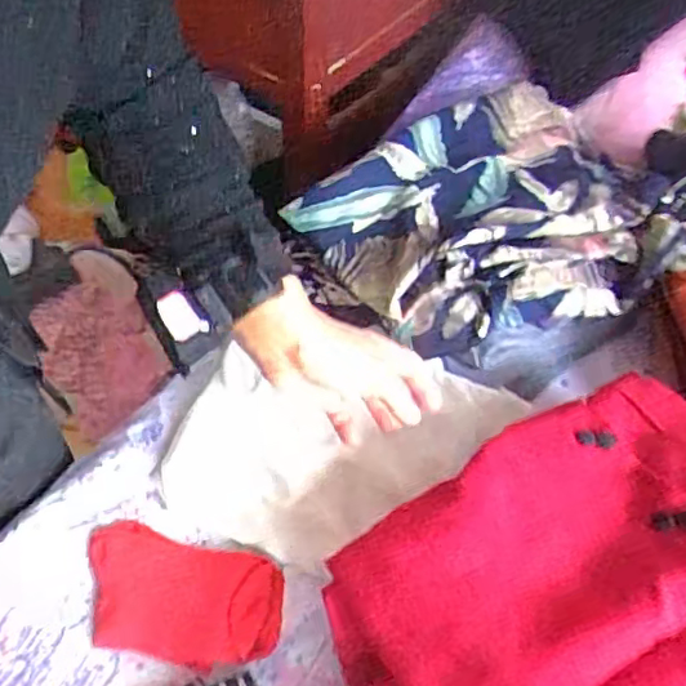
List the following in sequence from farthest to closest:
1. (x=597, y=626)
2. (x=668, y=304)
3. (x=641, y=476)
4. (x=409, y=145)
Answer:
(x=409, y=145) → (x=668, y=304) → (x=641, y=476) → (x=597, y=626)

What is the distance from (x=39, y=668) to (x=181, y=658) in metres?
0.105

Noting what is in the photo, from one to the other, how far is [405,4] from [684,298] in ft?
1.802

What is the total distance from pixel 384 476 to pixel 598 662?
23.2 centimetres

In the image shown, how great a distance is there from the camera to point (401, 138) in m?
0.774

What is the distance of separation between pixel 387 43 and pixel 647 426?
2.166ft

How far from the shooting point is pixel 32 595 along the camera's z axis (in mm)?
568

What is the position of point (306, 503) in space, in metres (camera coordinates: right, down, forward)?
(-0.031, 0.137, 0.620)

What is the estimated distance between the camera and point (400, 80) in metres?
1.114

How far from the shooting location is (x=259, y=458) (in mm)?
643

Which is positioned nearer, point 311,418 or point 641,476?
point 641,476

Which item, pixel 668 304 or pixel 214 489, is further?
pixel 668 304

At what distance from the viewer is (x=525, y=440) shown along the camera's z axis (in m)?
0.550

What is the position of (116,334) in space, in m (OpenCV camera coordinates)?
(-0.445, -0.016, 1.433)

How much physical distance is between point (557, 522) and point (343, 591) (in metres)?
0.156

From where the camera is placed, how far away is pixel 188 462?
634 millimetres

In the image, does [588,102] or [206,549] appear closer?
[206,549]

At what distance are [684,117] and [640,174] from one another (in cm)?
12.1

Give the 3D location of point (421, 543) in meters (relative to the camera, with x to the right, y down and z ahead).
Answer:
(0.052, 0.133, 0.482)

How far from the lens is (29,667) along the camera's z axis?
1.741 feet

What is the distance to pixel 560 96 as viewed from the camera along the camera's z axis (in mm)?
888

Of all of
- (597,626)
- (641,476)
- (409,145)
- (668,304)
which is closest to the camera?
(597,626)

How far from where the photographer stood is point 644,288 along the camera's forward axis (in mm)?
711
